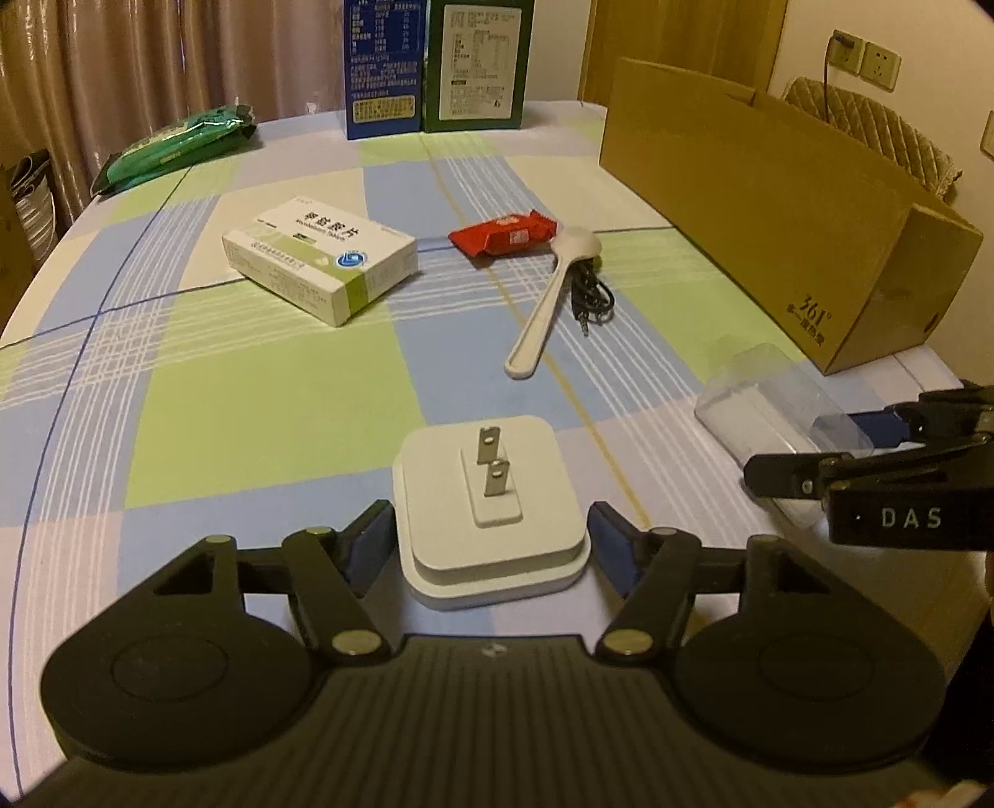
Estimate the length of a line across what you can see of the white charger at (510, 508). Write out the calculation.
True size: about 5.7 cm
Endpoints: (397, 523), (576, 500)
Size in the image = sqrt((576 - 397)^2 + (523 - 500)^2) = 180 px
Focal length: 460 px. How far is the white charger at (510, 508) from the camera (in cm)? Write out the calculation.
Depth = focal length * true size / size in the image = 460 * 5.7 / 180 = 14.6 cm
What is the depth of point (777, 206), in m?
0.249
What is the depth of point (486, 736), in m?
0.043
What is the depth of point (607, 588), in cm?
15.3
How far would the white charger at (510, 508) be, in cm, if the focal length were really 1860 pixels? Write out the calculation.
Depth = focal length * true size / size in the image = 1860 * 5.7 / 180 = 58.9 cm
